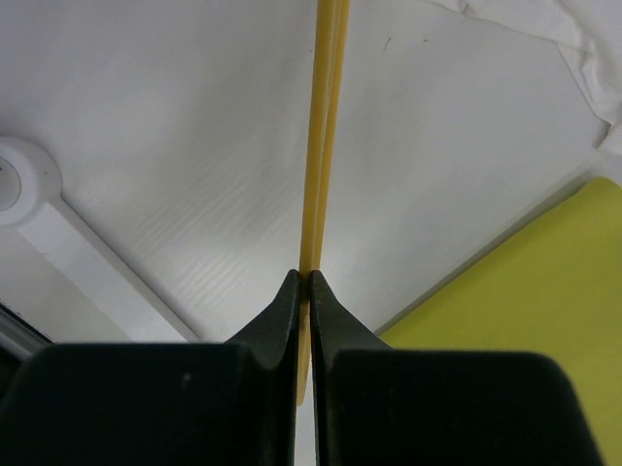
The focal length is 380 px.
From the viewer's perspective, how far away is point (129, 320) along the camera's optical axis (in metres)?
0.27

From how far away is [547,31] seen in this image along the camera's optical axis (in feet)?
0.91

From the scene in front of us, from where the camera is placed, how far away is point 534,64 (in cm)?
28.4

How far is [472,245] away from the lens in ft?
1.02

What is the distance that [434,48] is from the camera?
0.895ft

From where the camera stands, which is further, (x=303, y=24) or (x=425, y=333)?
(x=425, y=333)

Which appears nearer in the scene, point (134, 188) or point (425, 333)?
point (134, 188)

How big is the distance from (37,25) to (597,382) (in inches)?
20.42

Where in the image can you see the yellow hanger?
(323, 146)

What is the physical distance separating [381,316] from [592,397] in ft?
0.71

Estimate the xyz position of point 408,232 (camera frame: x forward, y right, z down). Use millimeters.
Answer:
(303, 77, -2)

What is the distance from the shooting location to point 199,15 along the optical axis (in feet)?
0.82

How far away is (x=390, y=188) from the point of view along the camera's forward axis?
0.29 m

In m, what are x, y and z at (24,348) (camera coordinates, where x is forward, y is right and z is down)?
(0.284, -0.217, 0.085)

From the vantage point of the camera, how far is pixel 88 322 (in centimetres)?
28.9

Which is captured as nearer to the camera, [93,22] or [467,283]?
[93,22]

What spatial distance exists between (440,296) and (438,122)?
136 mm

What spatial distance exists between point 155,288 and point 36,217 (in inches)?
3.58
